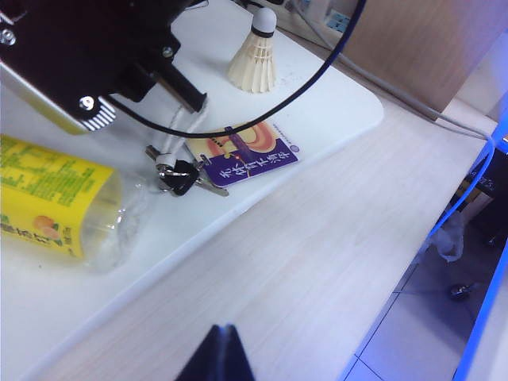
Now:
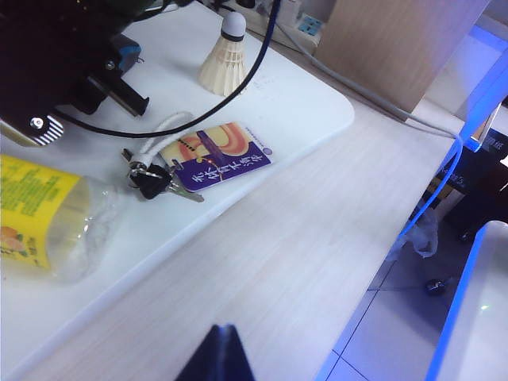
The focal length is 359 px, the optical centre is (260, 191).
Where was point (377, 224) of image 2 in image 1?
[404, 225]
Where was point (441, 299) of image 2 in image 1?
[465, 305]
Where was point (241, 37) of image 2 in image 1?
[271, 33]
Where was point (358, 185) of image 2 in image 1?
[385, 185]
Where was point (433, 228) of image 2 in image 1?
[459, 231]
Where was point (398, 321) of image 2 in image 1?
[419, 325]
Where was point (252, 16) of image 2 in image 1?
[281, 12]
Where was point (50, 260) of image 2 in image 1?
[84, 250]
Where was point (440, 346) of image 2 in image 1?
[467, 353]
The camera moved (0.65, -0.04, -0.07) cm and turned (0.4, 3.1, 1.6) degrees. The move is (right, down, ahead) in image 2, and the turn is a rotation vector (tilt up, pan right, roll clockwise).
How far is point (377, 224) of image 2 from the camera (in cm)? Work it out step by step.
In image 1: (404, 225)
Lens distortion: small
Corrected for the turn = (404, 225) rotated by (-0.4, -3.1, -1.6) degrees = (383, 223)
Disparity in x = 383 − 377 = 6 px, too small to triangulate
Depth ≈ 44.3 cm
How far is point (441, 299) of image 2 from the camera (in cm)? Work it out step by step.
In image 1: (465, 305)
Lens distortion: small
Corrected for the turn = (465, 305) rotated by (-0.4, -3.1, -1.6) degrees = (443, 299)
Disparity in x = 443 − 441 = 2 px, too small to triangulate
Depth ≈ 133.6 cm
